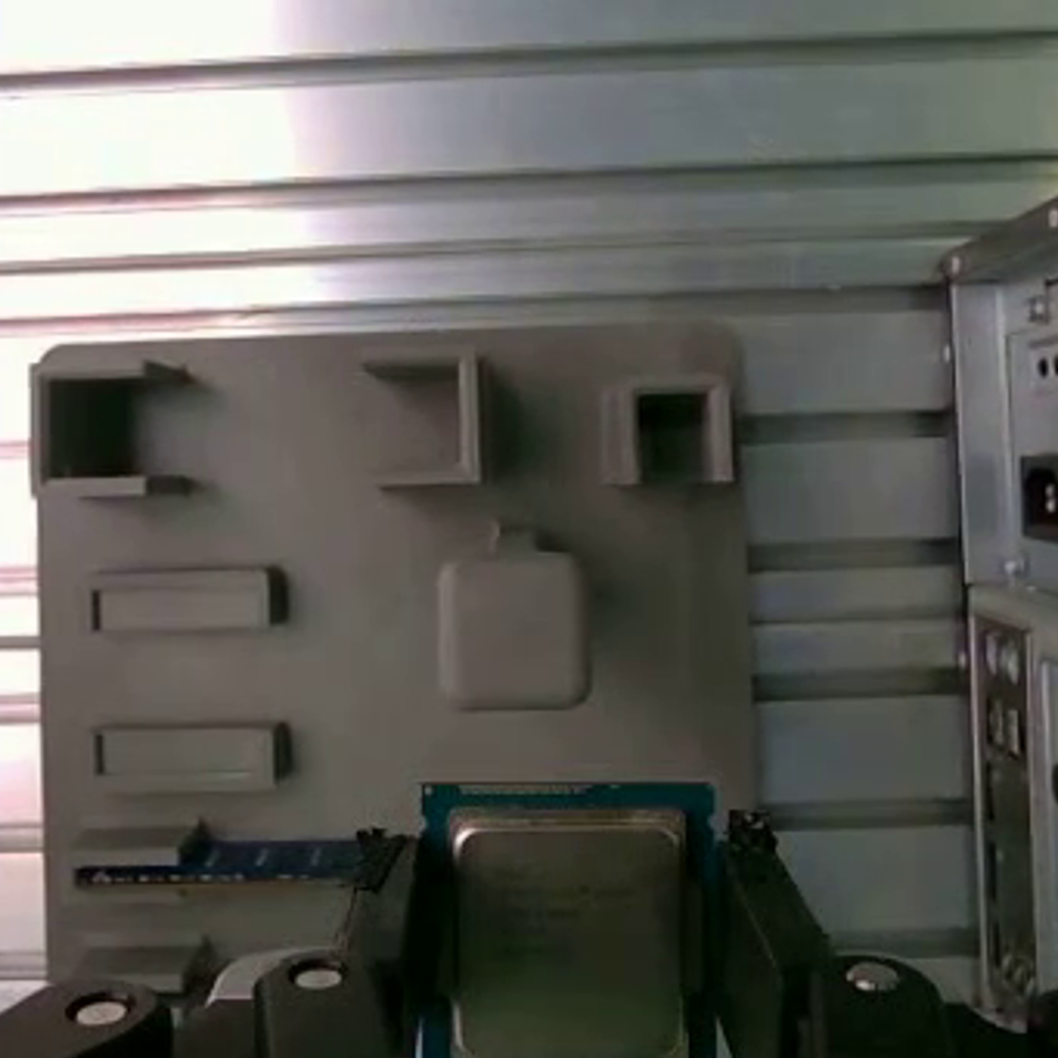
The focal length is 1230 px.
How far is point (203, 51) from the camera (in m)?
0.395
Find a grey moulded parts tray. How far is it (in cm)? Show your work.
Pixel: (286, 482)
Edge pixels: (37, 659), (747, 627)
Size in the image = sqrt((747 - 37)**2 + (659 - 627)**2) = 711 px
Real size ~ 21.9 cm
Depth = focal length * real size / size in the image = 1230 * 21.9 / 711 = 37.9 cm
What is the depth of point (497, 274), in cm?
38.9
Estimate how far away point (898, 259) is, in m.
0.385
